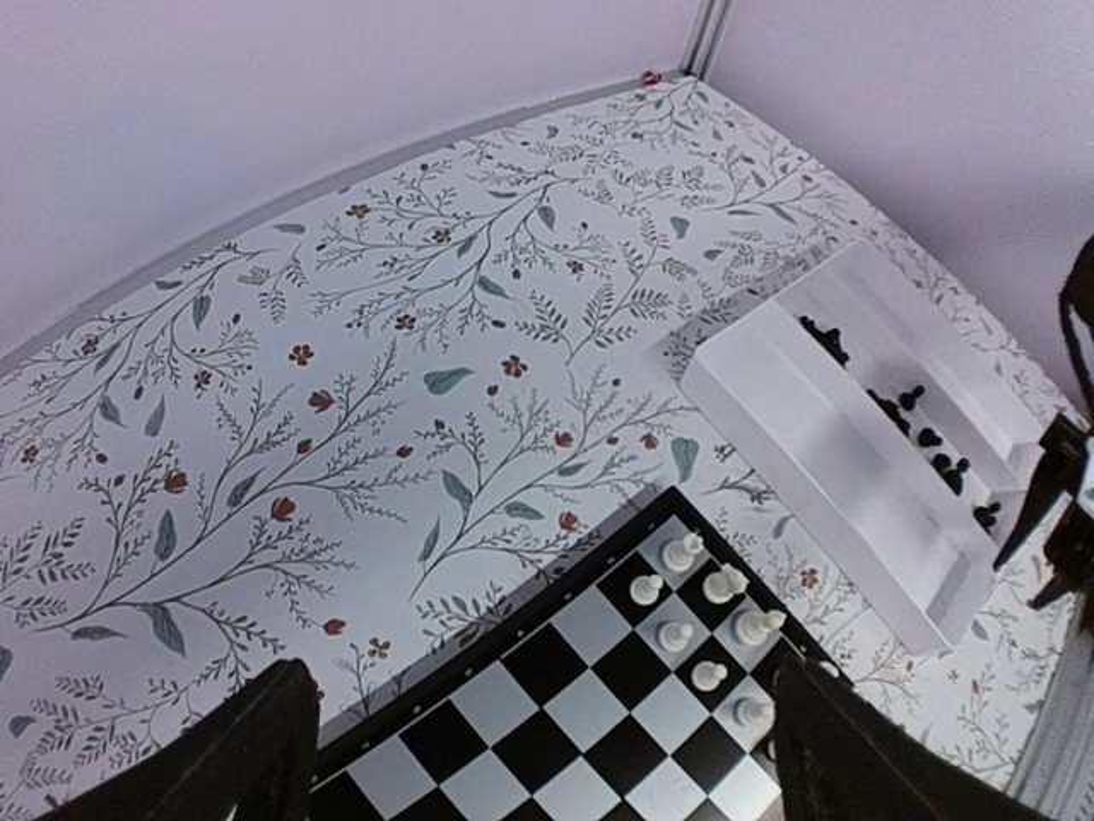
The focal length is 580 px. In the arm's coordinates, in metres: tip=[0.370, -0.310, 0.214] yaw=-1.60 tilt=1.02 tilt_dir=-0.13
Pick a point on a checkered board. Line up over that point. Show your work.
Checkered board: at (568, 719)
Where the gripper would land: (481, 720)
Gap right in the picture ≈ 0.043 m
Gap up in the picture ≈ 0.002 m
Picture right, in the arm's axes = (cos(yaw), sin(yaw)) = (cos(-1.60), sin(-1.60)) = (-0.029, -1.000)
Picture up, in the arm's axes = (-sin(yaw), cos(yaw)) = (1.000, -0.029)
Move = gap right × picture right + gap up × picture up = 0.043 × (-0.029, -1.000) + 0.002 × (1.000, -0.029) = (0.001, -0.043) m
Goal = tip + move = (0.370, -0.310) + (0.001, -0.043) = (0.371, -0.353) m
Length of the move = √(0.001² + (-0.043)²) = 0.043 m
Already lined up (within 0.02 m)? 0.043 ≥ 0.02, so no
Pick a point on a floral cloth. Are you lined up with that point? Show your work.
Floral cloth: at (359, 426)
Where the gripper would land: (481, 720)
Gap right in the picture ≈ -0.081 m
Gap up in the picture ≈ 0.166 m
Picture right, in the arm's axes = (cos(yaw), sin(yaw)) = (cos(-1.60), sin(-1.60)) = (-0.029, -1.000)
Picture up, in the arm's axes = (-sin(yaw), cos(yaw)) = (1.000, -0.029)
Move = gap right × picture right + gap up × picture up = -0.081 × (-0.029, -1.000) + 0.166 × (1.000, -0.029) = (0.168, 0.076) m
Goal = tip + move = (0.370, -0.310) + (0.168, 0.076) = (0.538, -0.234) m
Length of the move = √(0.168² + 0.076²) = 0.184 m
Lined up (within 0.02 m)? 0.184 ≥ 0.02, so no
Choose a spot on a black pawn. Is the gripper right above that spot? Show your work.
Black pawn: at (917, 392)
Where the gripper would land: (481, 720)
Gap right in the picture ≈ 0.343 m
Gap up in the picture ≈ 0.225 m
Picture right, in the arm's axes = (cos(yaw), sin(yaw)) = (cos(-1.60), sin(-1.60)) = (-0.029, -1.000)
Picture up, in the arm's axes = (-sin(yaw), cos(yaw)) = (1.000, -0.029)
Move = gap right × picture right + gap up × picture up = 0.343 × (-0.029, -1.000) + 0.225 × (1.000, -0.029) = (0.215, -0.350) m
Goal = tip + move = (0.370, -0.310) + (0.215, -0.350) = (0.585, -0.660) m
Length of the move = √(0.215² + (-0.350)²) = 0.411 m
Lined up (within 0.02 m)? 0.411 ≥ 0.02, so no
